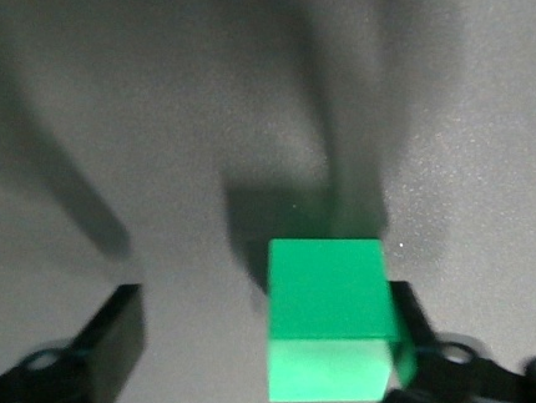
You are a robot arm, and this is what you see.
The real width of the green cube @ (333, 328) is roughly 0.03 meters.
